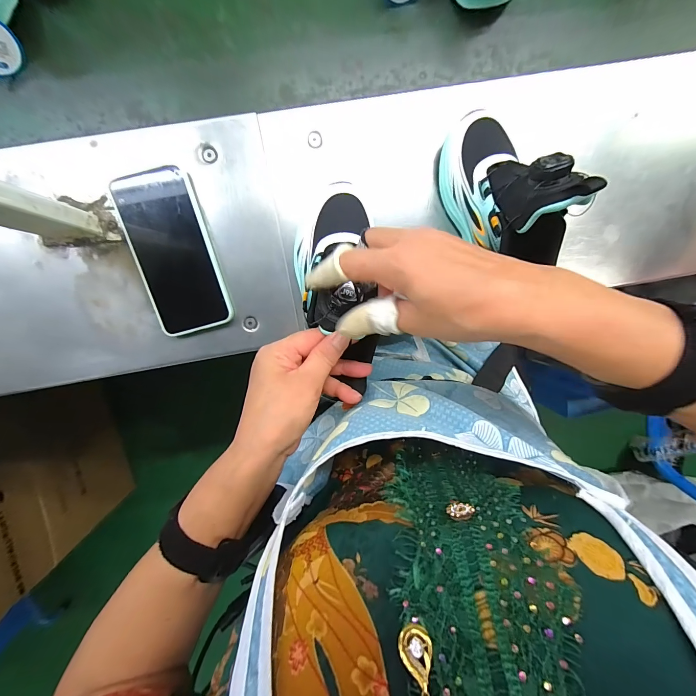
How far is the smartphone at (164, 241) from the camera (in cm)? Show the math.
Edges: (145, 171), (197, 332)
Physical size across the line of sight ≈ 17.5 cm
Size in pixels = sqrt((197 - 145)^2 + (332 - 171)^2) = 169 px
Focal length ≈ 310 px
Depth = focal length * physical size / size in pixels = 310 * 17.5 / 169 = 32.1 cm
